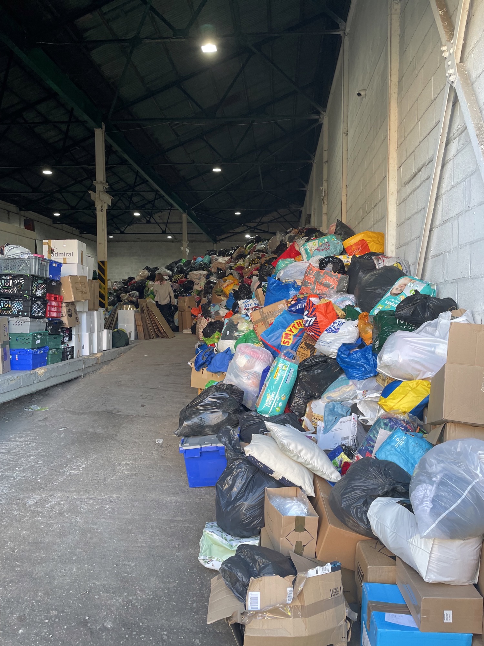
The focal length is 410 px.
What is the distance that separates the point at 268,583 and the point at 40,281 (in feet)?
14.8

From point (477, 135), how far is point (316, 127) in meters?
9.40

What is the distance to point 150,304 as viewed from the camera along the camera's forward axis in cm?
964

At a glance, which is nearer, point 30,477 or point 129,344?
point 30,477

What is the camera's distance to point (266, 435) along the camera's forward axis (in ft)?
7.60

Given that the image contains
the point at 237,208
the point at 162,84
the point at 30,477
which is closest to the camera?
the point at 30,477

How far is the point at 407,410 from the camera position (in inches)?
86.3

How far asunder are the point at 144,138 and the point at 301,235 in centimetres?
546

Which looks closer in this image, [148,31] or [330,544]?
[330,544]

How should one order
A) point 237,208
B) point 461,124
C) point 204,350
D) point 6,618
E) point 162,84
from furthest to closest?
point 237,208
point 162,84
point 204,350
point 461,124
point 6,618

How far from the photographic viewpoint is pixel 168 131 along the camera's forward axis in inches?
400

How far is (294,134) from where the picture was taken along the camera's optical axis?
429 inches

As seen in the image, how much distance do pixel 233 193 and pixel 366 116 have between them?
12234 mm

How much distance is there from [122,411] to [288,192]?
47.9 ft

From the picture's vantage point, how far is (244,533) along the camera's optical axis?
2062 mm

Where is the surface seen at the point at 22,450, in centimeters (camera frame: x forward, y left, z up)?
(343, 182, -105)

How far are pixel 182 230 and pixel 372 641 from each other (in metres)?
16.7

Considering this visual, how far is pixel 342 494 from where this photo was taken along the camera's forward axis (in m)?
1.74

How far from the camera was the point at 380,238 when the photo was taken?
4.20 m

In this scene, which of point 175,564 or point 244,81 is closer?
point 175,564

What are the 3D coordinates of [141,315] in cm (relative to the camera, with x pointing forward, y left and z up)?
(932, 226, 16)

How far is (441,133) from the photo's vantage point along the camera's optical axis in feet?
8.56

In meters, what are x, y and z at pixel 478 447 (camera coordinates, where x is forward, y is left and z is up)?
(1.40, -0.80, -0.42)
